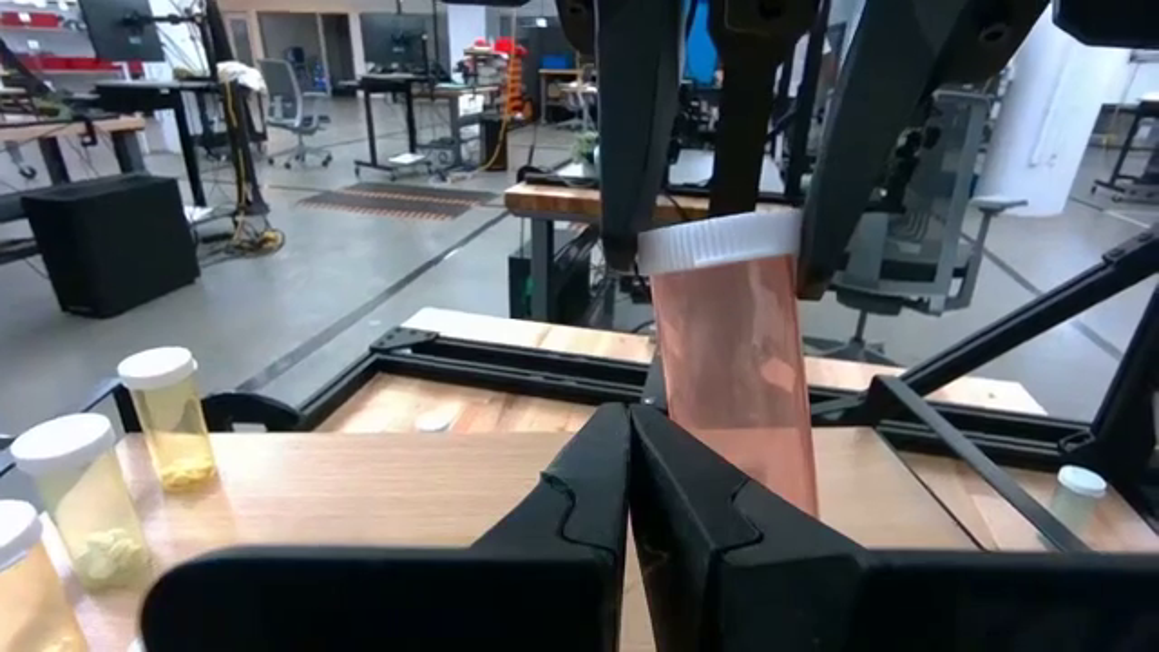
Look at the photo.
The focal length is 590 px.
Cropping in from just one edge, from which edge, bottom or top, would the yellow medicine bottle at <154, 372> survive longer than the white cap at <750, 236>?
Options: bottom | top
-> top
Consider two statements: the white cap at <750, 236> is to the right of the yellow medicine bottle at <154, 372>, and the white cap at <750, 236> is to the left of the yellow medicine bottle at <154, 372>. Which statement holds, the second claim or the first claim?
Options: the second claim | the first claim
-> the first claim
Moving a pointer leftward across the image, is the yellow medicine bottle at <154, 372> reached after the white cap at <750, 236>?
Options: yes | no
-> yes
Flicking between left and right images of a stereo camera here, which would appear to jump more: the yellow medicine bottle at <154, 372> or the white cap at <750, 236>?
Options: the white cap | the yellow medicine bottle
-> the white cap
